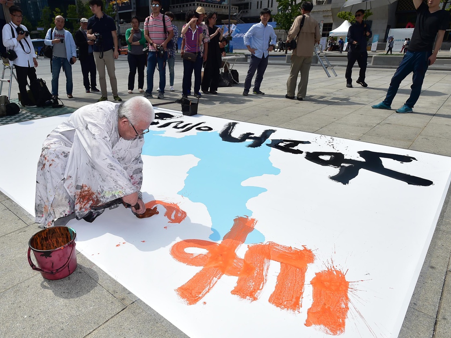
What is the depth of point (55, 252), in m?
1.673
